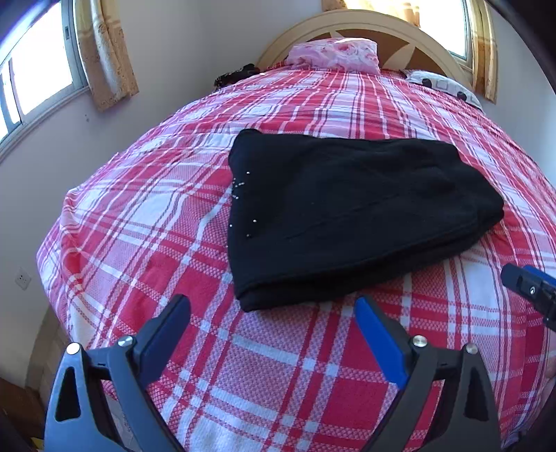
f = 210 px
more distant: the spot at pixel (392, 95) or the spot at pixel (441, 281) ... The spot at pixel (392, 95).
farther from viewpoint the spot at pixel (284, 355) vs the spot at pixel (384, 146) ... The spot at pixel (384, 146).
the spot at pixel (284, 355) distance from the spot at pixel (435, 243) ... 12.5 centimetres.
distance from the spot at pixel (384, 146) to the spot at pixel (392, 95) ... 58.2 centimetres.
